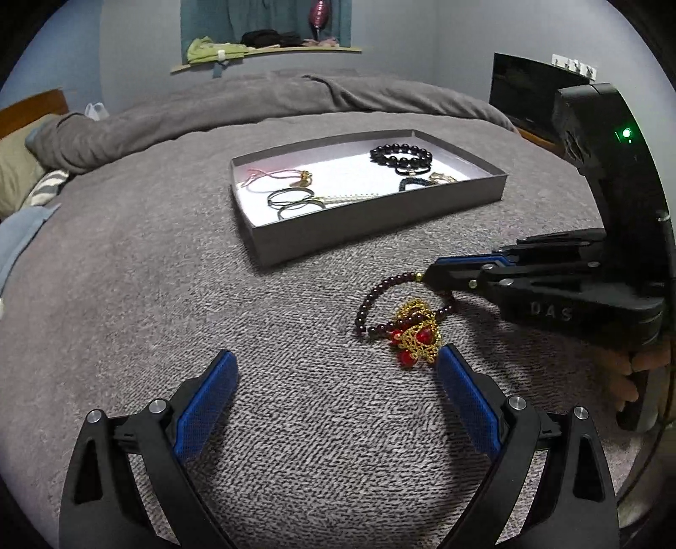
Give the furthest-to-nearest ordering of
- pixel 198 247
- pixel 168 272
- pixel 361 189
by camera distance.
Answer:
pixel 361 189 → pixel 198 247 → pixel 168 272

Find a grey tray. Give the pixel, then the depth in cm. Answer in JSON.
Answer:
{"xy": [380, 228], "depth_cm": 21.1}

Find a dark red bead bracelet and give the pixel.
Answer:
[376,296]

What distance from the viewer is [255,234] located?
0.165 metres

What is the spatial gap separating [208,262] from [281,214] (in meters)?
0.084

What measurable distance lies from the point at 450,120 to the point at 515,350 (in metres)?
0.783

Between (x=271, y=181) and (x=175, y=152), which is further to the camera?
(x=175, y=152)

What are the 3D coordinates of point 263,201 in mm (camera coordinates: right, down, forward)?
(-79, -83, 261)

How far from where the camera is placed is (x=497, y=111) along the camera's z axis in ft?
2.383

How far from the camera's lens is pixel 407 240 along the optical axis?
8.12 inches

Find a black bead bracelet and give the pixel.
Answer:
(402, 154)

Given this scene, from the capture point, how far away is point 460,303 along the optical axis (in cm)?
15.7

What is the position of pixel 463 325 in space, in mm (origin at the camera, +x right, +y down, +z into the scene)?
(77, 28, 144)

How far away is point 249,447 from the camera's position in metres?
0.092

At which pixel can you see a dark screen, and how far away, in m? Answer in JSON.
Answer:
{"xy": [524, 93], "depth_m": 0.961}

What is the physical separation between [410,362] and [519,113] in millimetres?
1809

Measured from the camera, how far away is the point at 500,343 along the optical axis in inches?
5.17

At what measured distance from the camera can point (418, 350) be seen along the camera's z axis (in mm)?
127

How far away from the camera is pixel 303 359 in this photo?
13.2 cm

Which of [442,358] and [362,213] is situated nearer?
[442,358]

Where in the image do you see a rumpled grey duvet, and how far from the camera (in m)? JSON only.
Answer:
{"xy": [275, 97], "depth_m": 0.582}

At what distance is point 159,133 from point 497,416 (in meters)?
0.860
